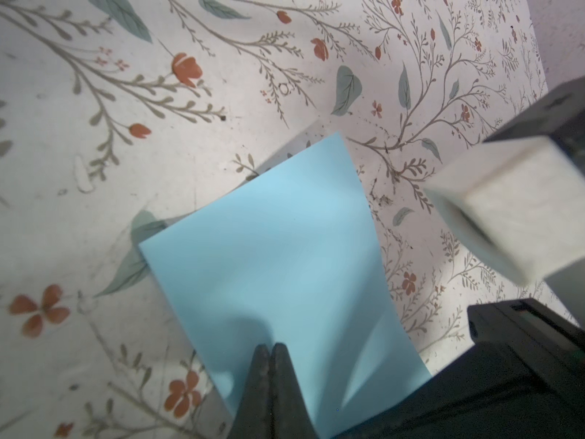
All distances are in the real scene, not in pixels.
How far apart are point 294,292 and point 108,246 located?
73 millimetres

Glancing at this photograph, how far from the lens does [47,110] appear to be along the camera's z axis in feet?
0.219

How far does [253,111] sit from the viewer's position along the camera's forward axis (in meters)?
0.107

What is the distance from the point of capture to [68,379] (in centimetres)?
6.4

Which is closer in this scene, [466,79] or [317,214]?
[317,214]

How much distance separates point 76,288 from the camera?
6.7 centimetres

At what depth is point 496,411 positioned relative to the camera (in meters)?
0.085

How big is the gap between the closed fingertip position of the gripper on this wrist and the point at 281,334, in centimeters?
1.2

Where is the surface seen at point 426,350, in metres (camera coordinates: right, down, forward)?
(0.084, 0.077, 0.164)

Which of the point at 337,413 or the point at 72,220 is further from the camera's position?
the point at 337,413

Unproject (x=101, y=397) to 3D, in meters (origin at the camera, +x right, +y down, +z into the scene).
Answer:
(-0.057, 0.050, 0.068)

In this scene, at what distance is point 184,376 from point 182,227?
4.8 cm

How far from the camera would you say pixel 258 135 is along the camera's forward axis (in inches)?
4.23

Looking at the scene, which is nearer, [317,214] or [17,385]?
[17,385]

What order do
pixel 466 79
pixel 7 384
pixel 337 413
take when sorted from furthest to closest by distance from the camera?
1. pixel 466 79
2. pixel 337 413
3. pixel 7 384

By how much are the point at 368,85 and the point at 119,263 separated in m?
0.159

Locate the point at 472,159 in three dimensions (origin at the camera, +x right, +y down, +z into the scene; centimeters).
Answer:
(5.2, -1.7, 7.7)

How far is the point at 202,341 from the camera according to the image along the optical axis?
0.280 feet

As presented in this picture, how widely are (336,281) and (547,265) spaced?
0.247 ft

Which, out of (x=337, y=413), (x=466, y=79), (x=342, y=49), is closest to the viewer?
(x=337, y=413)

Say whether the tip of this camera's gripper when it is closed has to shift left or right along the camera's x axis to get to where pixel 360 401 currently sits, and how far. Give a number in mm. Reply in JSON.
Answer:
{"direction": "right", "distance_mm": 42}

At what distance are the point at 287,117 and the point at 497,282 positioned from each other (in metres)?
0.236

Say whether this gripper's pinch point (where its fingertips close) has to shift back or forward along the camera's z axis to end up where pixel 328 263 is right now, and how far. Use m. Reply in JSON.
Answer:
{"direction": "forward", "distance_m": 0.028}

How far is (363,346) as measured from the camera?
0.429ft

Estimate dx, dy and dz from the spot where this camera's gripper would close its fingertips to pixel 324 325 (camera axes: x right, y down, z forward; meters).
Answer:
(0.024, -0.004, 0.023)

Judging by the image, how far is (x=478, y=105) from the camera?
24.8cm

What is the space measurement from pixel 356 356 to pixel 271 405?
71mm
